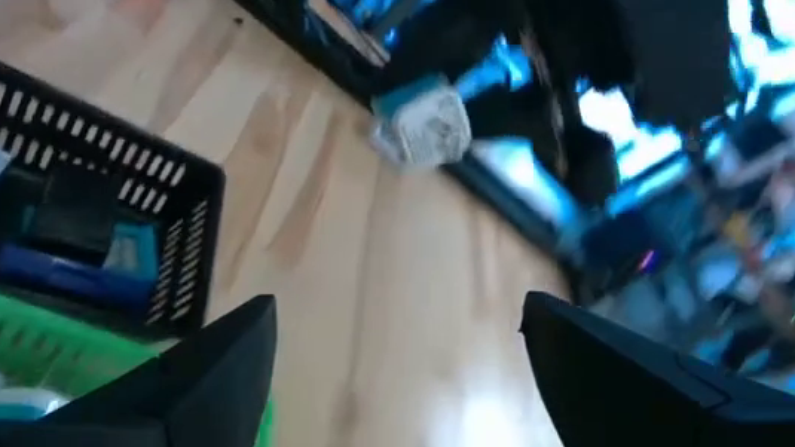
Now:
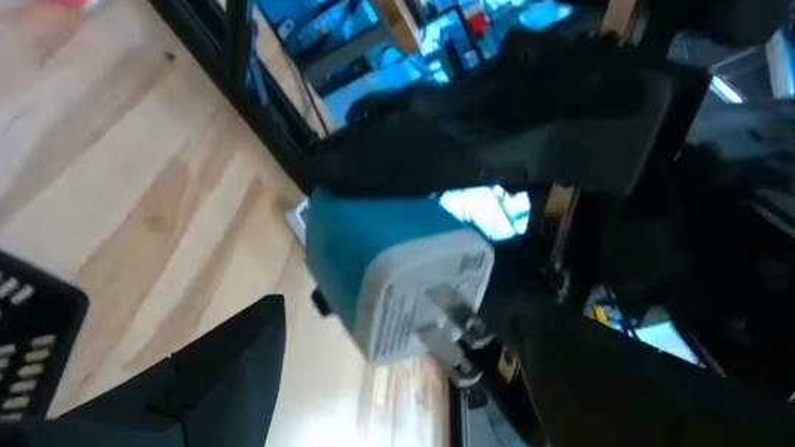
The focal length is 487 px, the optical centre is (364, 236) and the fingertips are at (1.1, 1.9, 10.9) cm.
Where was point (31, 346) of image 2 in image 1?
[193, 213]
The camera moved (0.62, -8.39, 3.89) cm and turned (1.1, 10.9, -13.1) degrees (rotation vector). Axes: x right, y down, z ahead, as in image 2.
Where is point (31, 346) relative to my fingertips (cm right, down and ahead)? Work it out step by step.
Same point in image 1: (193, 213)
Lens distortion: small
With the camera's turn undone = (193, 213) rotated by (-1.1, -10.9, 13.1) degrees = (91, 168)
Shift in y = 168 - 346 = -178 px
Pixels from centre = 168 - 236 = -68 px
Depth = (focal length * move down - pixels from centre * move ahead) / shift = (487 * (-8.39) - (-68) * 3.89) / (-178) = (-4085.93 - (-264.52)) / (-178) = -3821.41 / (-178) = 21.5 cm
Right of the camera ≈ -14.9 cm
Down from the camera ≈ 4.9 cm
Offset = (right, down, depth) - fingertips = (-14.9, 4.9, 21.5) - (1.1, 1.9, 10.9) = (-16.0, 3.0, 10.6) cm
Between the fingers? no
